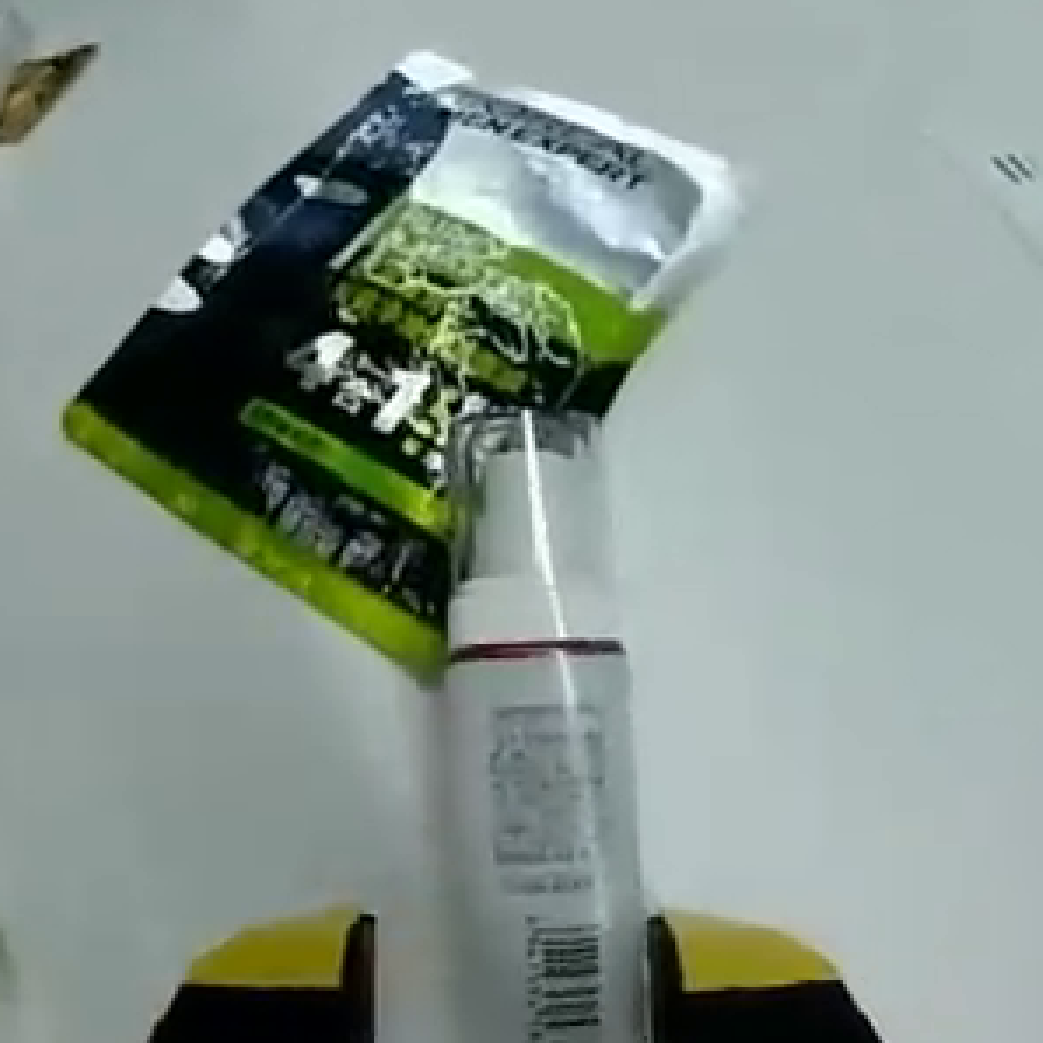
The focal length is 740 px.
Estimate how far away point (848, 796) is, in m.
0.131
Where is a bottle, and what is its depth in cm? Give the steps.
Position in the image: (540, 771)
Edge pixels: (444, 785), (633, 771)
Size in the image = sqrt((633 - 444)^2 + (785 - 771)^2) = 190 px
True size: about 2.9 cm
Depth = focal length * true size / size in the image = 740 * 2.9 / 190 = 11.3 cm
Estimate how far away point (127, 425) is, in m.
0.157
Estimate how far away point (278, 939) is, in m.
0.093
